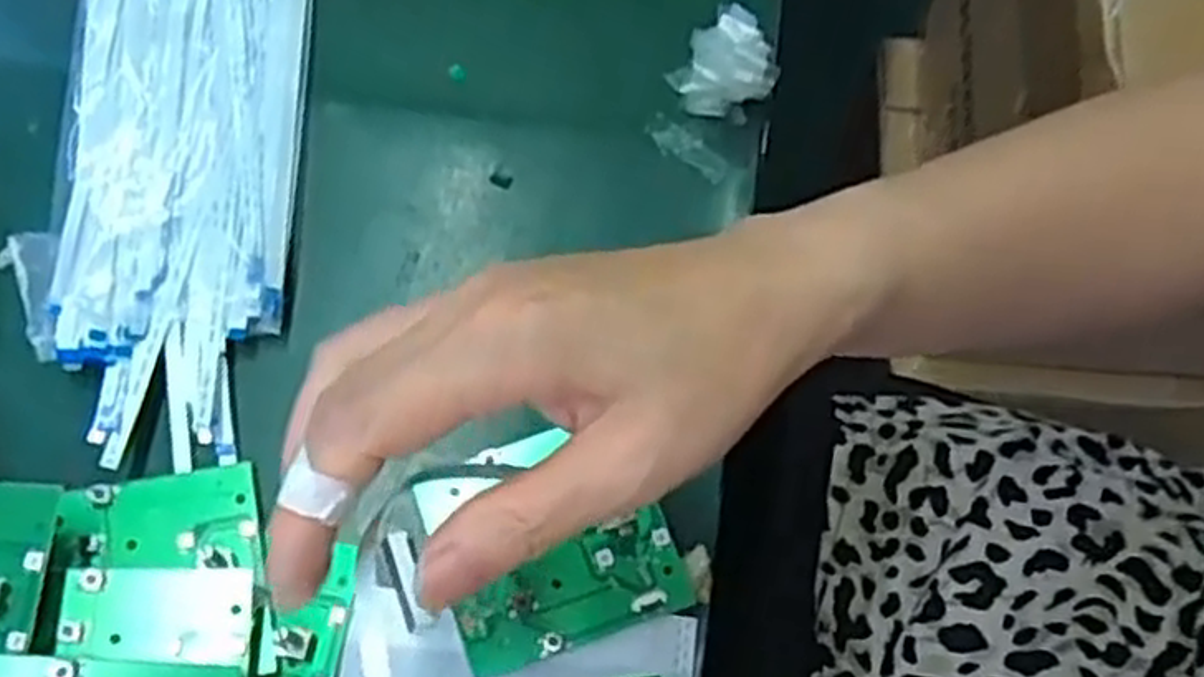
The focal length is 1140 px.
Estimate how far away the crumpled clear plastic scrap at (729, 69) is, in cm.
41.8
